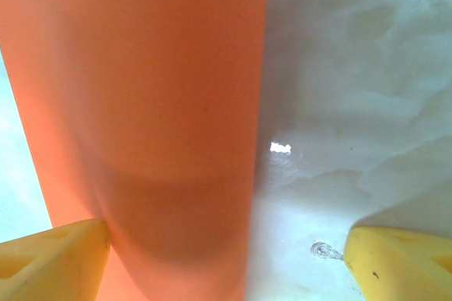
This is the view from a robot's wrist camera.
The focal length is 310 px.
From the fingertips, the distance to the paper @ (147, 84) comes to 54 mm.
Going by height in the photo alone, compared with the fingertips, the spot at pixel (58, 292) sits lower.
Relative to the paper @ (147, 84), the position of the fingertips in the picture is lower.
